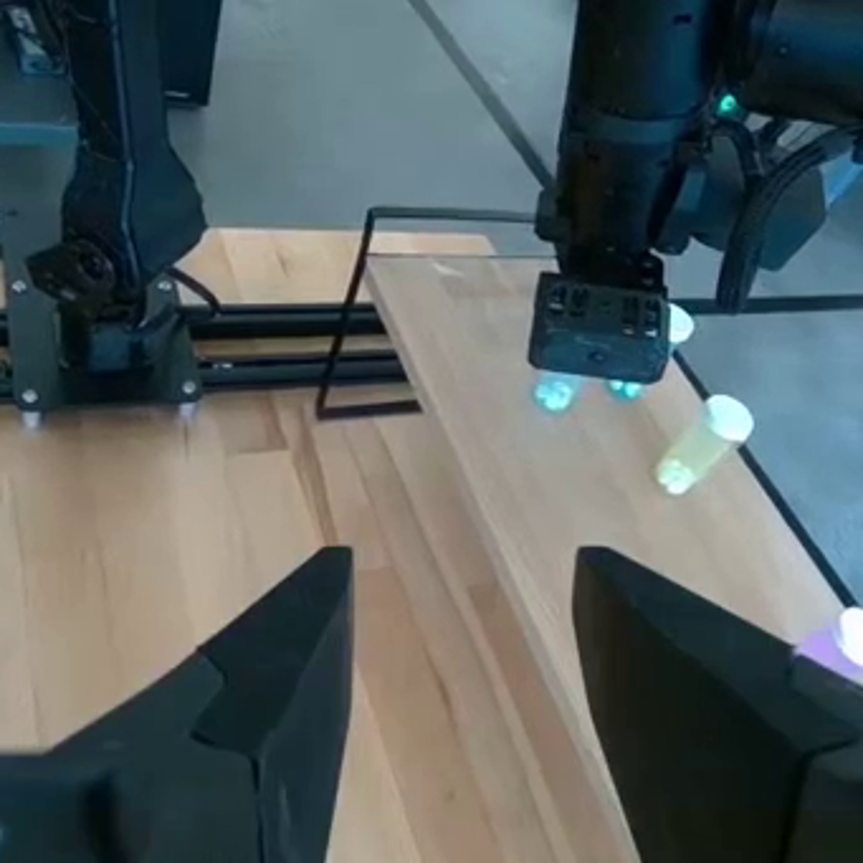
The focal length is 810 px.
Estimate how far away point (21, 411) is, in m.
0.558
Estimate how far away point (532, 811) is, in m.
0.481
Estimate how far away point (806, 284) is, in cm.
285.9
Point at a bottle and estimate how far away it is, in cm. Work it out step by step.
Pixel: (717, 434)
Opposite edges: (662, 485), (741, 406)
Size in the image = sqrt((741 - 662)^2 + (485 - 406)^2) = 112 px
Physical size ≈ 6.4 cm
Distance = focal length * physical size / size in the image = 810 * 6.4 / 112 = 46.3 cm
